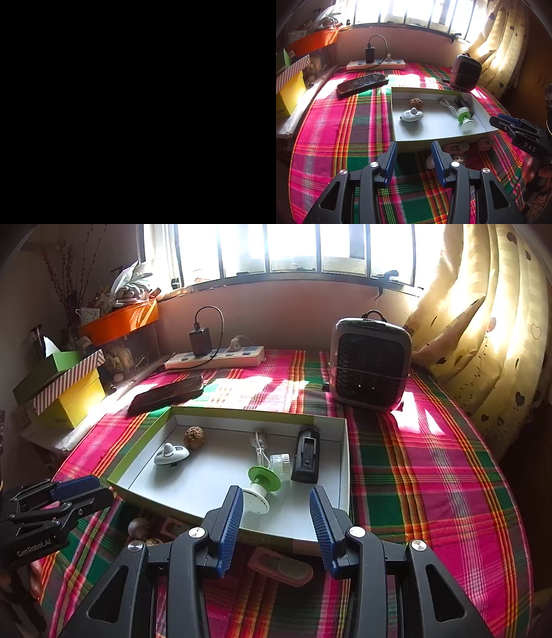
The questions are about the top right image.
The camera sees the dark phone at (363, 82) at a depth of 27.9 cm.
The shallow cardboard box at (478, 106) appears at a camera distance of 26.7 cm.
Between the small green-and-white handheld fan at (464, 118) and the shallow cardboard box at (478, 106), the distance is 9.0 cm.
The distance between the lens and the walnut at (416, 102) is 22.7 cm.
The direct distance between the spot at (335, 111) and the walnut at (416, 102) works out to 19.2 cm.
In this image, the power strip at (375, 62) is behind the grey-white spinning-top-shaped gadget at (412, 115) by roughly 18.8 cm.
